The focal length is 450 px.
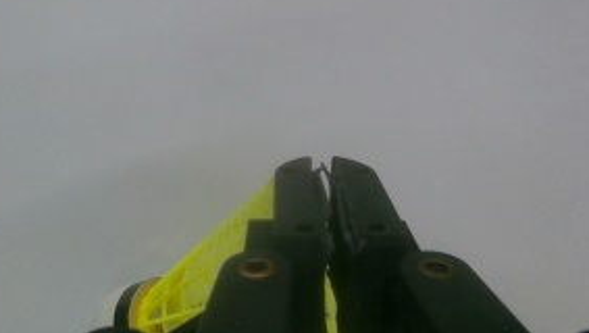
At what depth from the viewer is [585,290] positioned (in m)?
0.20

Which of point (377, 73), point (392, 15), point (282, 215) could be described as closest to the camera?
point (282, 215)

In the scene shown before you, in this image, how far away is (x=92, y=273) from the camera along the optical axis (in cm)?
15.5

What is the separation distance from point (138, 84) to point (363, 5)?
140 mm

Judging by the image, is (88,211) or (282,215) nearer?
(282,215)

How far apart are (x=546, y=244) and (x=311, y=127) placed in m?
0.12

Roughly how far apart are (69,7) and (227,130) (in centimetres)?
10.0

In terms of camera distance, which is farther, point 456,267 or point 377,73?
point 377,73

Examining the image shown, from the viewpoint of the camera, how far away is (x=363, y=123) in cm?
22.0

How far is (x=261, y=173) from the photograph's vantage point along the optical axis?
7.56 inches

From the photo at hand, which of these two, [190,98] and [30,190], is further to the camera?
[190,98]

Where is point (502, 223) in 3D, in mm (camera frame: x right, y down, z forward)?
(95, 26, 209)

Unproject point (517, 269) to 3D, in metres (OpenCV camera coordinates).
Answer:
(0.096, 0.045, 0.198)

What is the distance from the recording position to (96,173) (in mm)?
174

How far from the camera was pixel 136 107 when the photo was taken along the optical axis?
19.4cm

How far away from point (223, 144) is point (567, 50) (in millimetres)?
231

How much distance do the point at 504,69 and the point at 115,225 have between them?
22.7cm

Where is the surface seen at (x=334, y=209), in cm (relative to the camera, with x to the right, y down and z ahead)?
(0.8, 0.9, 9.5)

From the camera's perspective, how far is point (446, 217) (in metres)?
0.20

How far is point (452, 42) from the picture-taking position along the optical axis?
267 millimetres

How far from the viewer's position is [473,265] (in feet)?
0.64

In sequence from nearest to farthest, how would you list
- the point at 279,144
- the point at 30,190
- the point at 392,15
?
the point at 30,190 < the point at 279,144 < the point at 392,15

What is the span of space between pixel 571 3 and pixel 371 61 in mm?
177
